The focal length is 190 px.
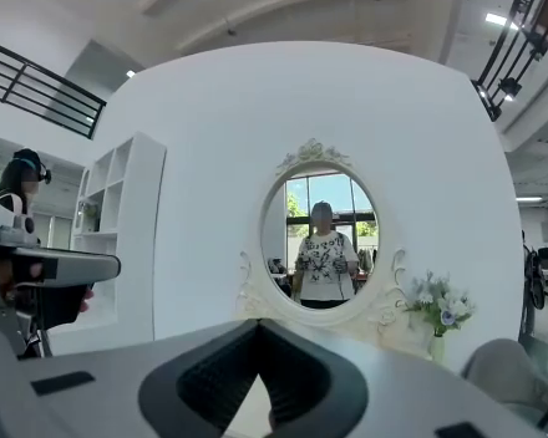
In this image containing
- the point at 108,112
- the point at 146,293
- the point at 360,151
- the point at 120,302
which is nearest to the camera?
the point at 360,151

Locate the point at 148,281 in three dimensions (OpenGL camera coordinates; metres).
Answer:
(-0.779, -0.395, -0.996)

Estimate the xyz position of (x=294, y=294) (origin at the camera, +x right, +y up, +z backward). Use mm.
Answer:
(83, -293, -703)

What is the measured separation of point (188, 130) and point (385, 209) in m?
1.213

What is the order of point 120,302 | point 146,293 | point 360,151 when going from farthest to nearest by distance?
point 146,293, point 120,302, point 360,151

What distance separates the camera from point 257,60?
1.054 metres

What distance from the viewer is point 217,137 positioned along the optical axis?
0.990 metres

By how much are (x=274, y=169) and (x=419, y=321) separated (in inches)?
31.36

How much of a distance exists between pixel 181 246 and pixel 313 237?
69.4 cm

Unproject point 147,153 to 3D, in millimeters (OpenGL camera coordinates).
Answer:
(-820, 437, -1044)

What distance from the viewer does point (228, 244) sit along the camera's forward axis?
32.51 inches

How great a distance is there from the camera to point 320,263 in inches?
27.68

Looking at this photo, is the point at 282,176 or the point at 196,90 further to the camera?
the point at 196,90

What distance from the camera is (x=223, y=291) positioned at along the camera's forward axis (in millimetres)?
790

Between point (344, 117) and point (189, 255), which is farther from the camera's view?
point (189, 255)

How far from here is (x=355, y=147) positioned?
0.711 m

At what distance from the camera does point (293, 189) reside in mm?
786

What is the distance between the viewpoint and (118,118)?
173.5 centimetres

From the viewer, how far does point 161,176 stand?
1.134 m

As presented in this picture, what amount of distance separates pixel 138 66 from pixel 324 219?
197.22 inches

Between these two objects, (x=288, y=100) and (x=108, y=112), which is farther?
(x=108, y=112)

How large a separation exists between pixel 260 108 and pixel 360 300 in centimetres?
99.7

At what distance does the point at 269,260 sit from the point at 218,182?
0.472 metres
